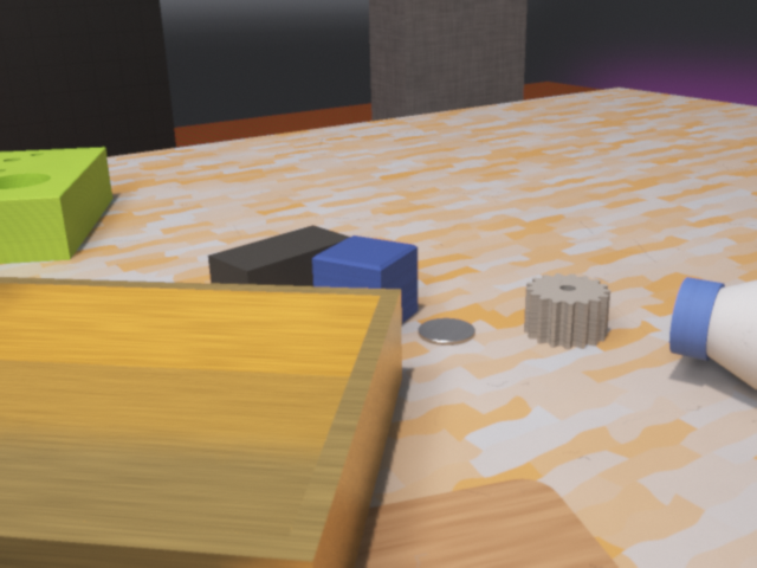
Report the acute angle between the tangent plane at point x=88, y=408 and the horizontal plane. 0 degrees
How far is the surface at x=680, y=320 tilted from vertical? 16 degrees
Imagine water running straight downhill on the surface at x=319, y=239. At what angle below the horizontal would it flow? 0 degrees
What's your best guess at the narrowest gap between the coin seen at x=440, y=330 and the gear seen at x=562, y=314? 2.2cm
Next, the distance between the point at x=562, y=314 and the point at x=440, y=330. 5.3cm
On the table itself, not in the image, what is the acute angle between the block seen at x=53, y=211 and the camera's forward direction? 6 degrees
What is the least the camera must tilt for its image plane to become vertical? 21 degrees
